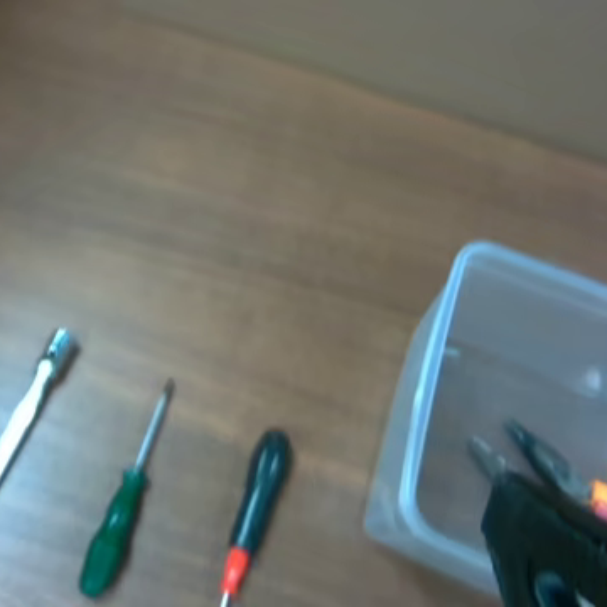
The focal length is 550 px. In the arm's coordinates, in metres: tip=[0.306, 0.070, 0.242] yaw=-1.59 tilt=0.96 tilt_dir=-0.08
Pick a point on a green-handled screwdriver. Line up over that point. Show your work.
Green-handled screwdriver: pixel (108, 548)
Going straight down, the gripper lands at: (190, 573)
Error right in the picture ≈ -0.047 m
Error up in the picture ≈ 0.012 m
Picture right, in the arm's axes = (cos(yaw), sin(yaw)) = (cos(-1.59), sin(-1.59)) = (-0.019, -1.000)
Picture up, in the arm's axes = (-sin(yaw), cos(yaw)) = (1.000, -0.019)
Move = error right × picture right + error up × picture up = -0.047 × (-0.019, -1.000) + 0.012 × (1.000, -0.019) = (0.013, 0.047) m
Target = tip + move = (0.306, 0.070) + (0.013, 0.047) = (0.319, 0.117) m
Length of the move = √(0.013² + 0.047²) = 0.049 m
Lined up before moving (within 0.02 m)? 0.049 ≥ 0.02, so no
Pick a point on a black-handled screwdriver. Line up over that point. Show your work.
Black-handled screwdriver: pixel (270, 462)
Going straight down, the gripper lands at: (190, 573)
Error right in the picture ≈ 0.046 m
Error up in the picture ≈ 0.062 m
Picture right, in the arm's axes = (cos(yaw), sin(yaw)) = (cos(-1.59), sin(-1.59)) = (-0.019, -1.000)
Picture up, in the arm's axes = (-sin(yaw), cos(yaw)) = (1.000, -0.019)
Move = error right × picture right + error up × picture up = 0.046 × (-0.019, -1.000) + 0.062 × (1.000, -0.019) = (0.061, -0.047) m
Target = tip + move = (0.306, 0.070) + (0.061, -0.047) = (0.367, 0.023) m
Length of the move = √(0.061² + (-0.047)²) = 0.077 m
Lined up before moving (within 0.02 m)? 0.077 ≥ 0.02, so no
